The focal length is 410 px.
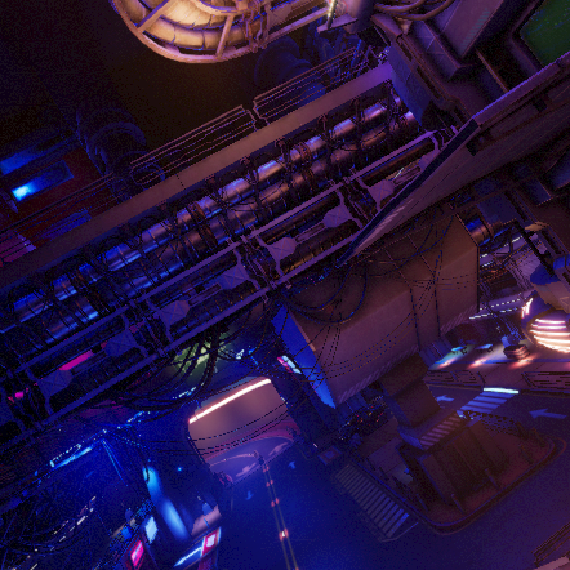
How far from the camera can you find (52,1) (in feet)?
175

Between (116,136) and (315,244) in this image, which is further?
(116,136)

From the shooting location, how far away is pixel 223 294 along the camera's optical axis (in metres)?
16.6

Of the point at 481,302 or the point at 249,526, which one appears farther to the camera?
the point at 481,302

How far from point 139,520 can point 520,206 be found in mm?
40989

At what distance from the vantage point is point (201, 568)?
32.6 m

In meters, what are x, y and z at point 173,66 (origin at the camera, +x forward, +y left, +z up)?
(74.03, 19.94, 38.62)

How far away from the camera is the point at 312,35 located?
59.3 meters

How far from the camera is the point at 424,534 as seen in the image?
2095cm

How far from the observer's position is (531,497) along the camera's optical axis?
63.1ft

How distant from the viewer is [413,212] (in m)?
6.29

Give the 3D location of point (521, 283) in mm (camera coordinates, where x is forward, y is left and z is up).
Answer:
(35910, -20022, 84)

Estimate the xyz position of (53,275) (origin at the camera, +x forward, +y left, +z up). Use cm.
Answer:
(1443, 828, 32)

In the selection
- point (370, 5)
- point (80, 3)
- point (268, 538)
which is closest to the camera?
point (370, 5)

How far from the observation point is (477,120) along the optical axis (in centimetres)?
301

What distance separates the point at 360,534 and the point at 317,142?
72.7ft

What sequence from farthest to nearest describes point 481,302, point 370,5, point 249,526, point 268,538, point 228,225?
point 481,302 > point 249,526 > point 268,538 > point 228,225 > point 370,5

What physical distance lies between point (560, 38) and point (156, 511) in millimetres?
48098

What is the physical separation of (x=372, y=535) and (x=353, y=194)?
758 inches

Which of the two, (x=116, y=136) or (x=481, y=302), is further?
(x=116, y=136)

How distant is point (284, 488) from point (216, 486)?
9.71 metres

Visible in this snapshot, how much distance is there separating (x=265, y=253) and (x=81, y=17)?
4757 cm

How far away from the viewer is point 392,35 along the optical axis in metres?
8.64
